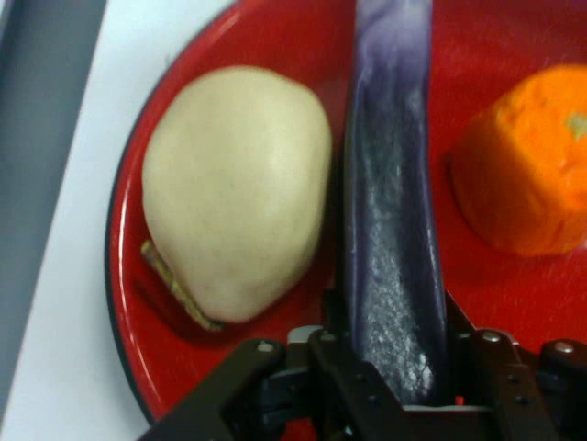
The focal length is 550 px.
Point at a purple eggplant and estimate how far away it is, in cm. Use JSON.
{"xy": [392, 266], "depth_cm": 16.1}
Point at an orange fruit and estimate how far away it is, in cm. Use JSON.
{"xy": [527, 174], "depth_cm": 19.1}
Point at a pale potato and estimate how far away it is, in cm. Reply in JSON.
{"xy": [234, 189], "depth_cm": 19.2}
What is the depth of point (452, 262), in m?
0.232
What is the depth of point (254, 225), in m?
0.192
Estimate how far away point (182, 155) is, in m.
0.202
